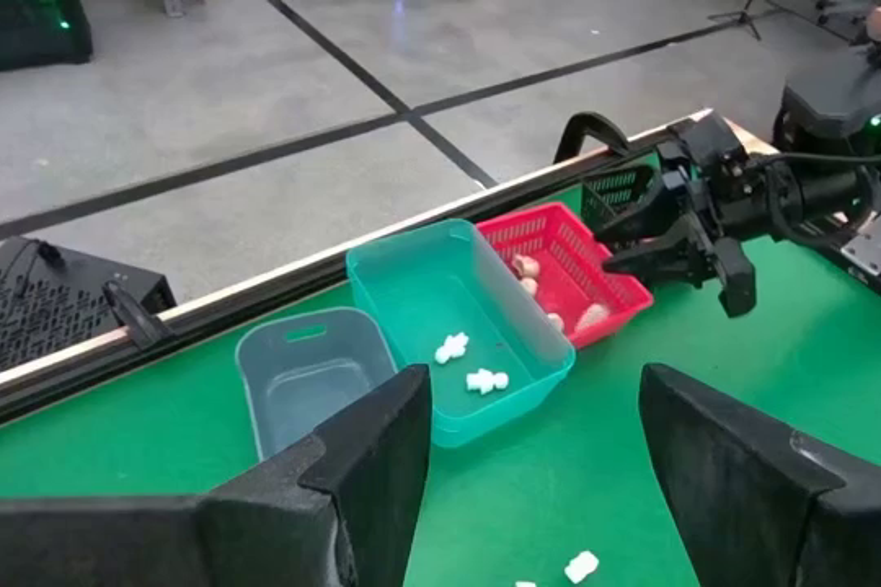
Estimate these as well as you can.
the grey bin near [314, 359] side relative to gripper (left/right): Left
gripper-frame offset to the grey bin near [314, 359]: Left: 15.4 cm; down: 14.0 cm; forward: 29.4 cm
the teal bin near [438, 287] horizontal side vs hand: Left
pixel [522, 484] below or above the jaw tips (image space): Below
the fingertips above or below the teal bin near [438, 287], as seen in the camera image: Below
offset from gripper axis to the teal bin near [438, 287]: Left: 6.1 cm; down: 11.2 cm
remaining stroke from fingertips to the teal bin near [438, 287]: 39.7 cm
